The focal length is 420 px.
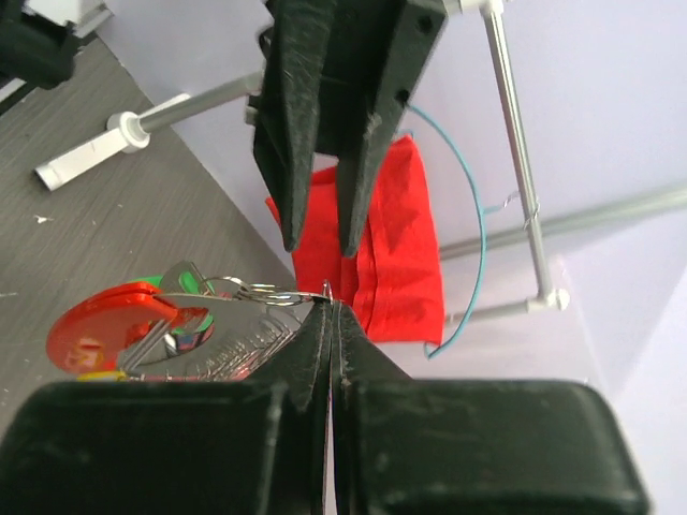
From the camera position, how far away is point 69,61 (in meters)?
0.424

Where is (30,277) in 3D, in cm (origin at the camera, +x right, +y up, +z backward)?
(-34.6, -1.7, -46.9)

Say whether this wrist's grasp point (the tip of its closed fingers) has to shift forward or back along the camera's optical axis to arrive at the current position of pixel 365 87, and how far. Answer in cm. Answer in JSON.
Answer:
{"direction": "forward", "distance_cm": 6.2}

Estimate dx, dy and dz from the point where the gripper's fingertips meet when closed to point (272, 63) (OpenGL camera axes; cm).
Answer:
(-2.8, 10.9, -4.4)

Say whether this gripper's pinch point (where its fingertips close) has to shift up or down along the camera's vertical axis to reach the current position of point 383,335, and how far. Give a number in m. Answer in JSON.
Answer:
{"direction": "down", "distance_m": 0.095}

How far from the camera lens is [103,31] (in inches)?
27.41

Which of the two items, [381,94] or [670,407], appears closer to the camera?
[381,94]

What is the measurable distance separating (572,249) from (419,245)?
44.1 cm

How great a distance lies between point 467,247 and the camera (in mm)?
982

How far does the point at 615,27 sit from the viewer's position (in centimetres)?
62.7

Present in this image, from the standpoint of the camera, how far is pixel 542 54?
66.2cm

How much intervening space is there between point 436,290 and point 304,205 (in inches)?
18.82

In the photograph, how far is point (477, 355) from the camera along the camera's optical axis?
0.826 metres

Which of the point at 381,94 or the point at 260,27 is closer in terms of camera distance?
the point at 381,94

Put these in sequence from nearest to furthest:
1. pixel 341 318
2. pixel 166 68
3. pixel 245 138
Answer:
1. pixel 341 318
2. pixel 166 68
3. pixel 245 138

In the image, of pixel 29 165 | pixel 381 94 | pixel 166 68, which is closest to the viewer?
pixel 381 94

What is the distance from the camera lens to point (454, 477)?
0.098 ft

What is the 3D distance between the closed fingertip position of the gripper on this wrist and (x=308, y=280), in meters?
0.595

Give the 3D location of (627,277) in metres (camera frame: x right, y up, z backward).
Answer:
(0.551, -0.029, -0.793)

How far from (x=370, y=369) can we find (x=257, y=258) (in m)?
0.844

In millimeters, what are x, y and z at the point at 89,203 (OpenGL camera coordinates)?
(-334, 79, -563)

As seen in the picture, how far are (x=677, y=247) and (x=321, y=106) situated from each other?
0.864 m

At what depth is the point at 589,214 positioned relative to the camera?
2.863ft

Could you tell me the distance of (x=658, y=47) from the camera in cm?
64.3

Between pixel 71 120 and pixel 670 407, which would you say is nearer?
pixel 71 120

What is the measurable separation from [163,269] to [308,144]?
0.531 meters

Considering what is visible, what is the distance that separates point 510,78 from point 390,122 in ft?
1.271
